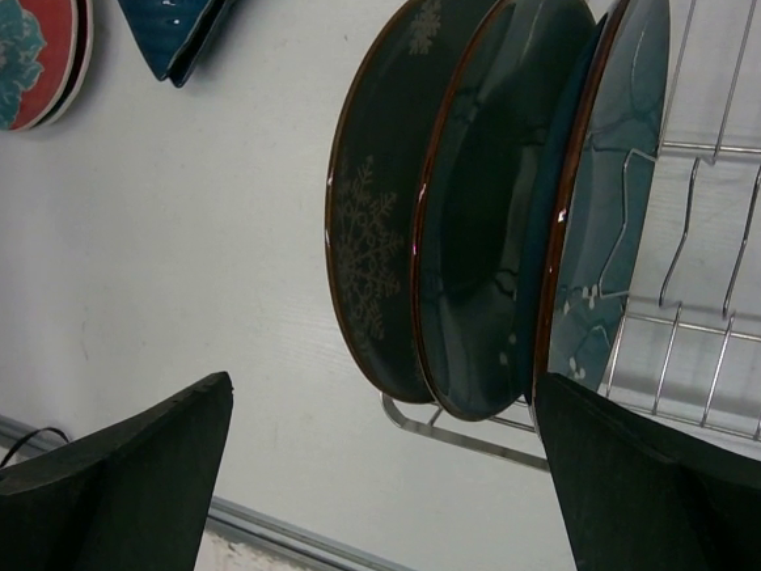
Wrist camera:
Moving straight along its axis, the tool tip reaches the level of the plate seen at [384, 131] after 9.8 centimetres.
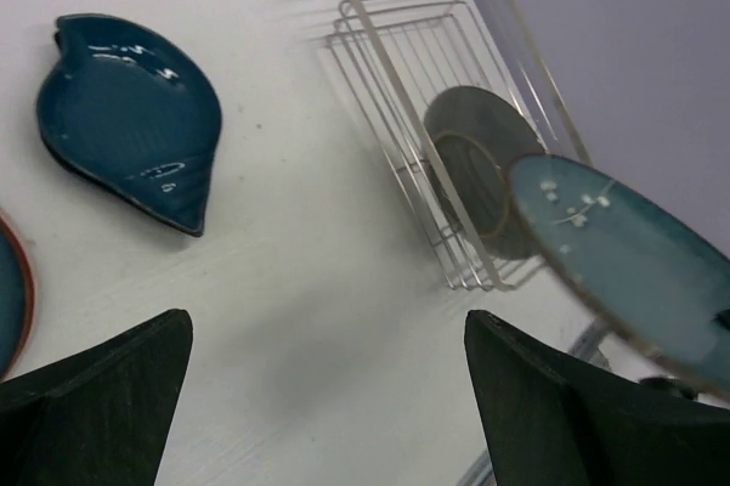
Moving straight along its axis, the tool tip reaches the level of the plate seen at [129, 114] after 29.5 centimetres.
